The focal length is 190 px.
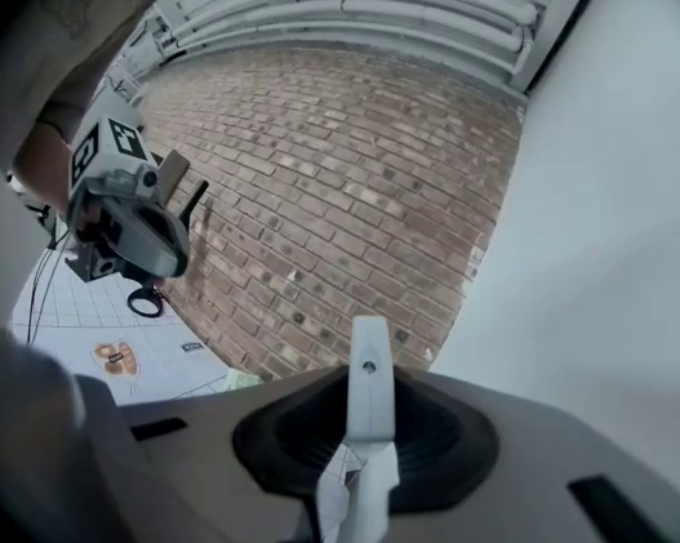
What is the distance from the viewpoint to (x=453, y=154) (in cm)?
61.4

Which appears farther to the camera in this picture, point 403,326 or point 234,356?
point 234,356

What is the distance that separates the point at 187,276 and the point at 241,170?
20.15 inches

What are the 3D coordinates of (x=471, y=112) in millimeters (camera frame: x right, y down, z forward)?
(581, -747, 627)

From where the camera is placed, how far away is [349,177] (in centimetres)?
67.3

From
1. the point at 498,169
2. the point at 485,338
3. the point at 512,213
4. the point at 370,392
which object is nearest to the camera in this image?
the point at 370,392

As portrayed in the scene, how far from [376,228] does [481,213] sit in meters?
0.39

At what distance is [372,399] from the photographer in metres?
0.07

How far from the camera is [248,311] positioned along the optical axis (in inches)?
26.49

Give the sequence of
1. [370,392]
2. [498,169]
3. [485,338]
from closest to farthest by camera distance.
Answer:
[370,392], [485,338], [498,169]

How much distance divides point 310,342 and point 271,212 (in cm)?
49.0

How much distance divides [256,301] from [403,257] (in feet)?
1.73

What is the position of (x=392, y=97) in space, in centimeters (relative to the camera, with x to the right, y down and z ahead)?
(21.9, -81.2, 70.3)

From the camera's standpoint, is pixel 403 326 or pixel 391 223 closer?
pixel 403 326

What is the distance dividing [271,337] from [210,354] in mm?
257

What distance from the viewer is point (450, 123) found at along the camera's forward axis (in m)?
0.64

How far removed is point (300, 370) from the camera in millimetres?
611

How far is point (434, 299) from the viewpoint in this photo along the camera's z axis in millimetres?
562

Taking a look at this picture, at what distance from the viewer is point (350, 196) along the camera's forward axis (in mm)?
661

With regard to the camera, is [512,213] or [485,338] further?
[512,213]

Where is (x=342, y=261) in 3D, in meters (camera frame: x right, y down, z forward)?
(0.008, -0.034, 0.634)

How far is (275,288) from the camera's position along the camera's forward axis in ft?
2.18

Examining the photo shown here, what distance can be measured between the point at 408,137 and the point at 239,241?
0.78m
